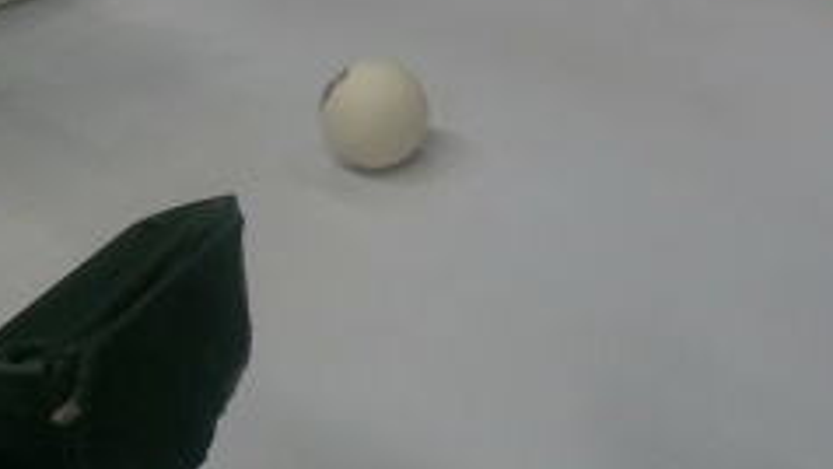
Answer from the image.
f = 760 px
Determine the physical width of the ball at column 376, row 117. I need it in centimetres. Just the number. 3.8
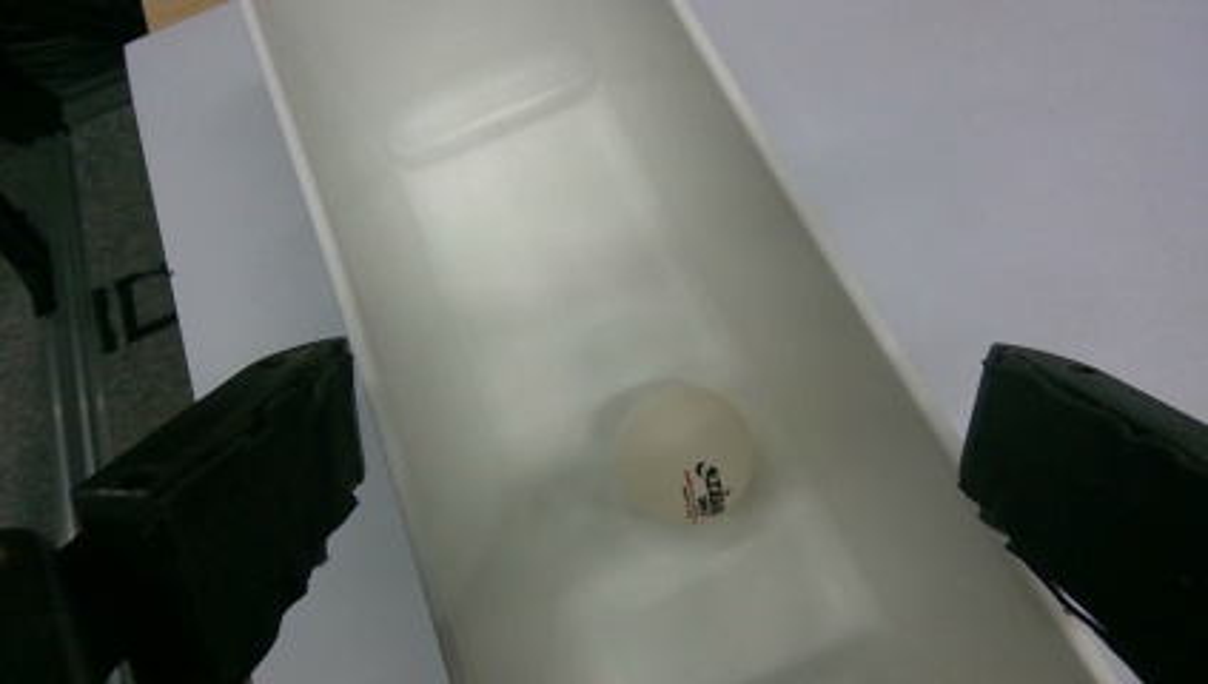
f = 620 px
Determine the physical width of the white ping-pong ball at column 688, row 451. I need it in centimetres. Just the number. 3.8
